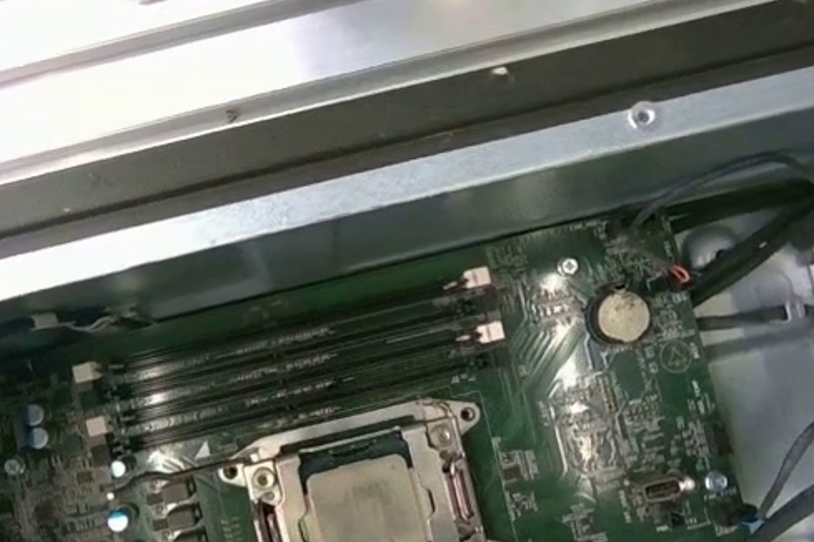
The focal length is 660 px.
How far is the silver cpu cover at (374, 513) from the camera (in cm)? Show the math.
Physical size ≈ 8.2 cm
Edges: (260, 540), (473, 490)
Size in the image = √((473 − 260)² + (540 − 490)²) = 219 px
Depth = focal length × physical size ÷ size in the image = 660 × 8.2 ÷ 219 = 24.7 cm
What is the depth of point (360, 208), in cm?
10.9
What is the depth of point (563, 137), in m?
0.109
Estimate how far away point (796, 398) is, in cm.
26.8
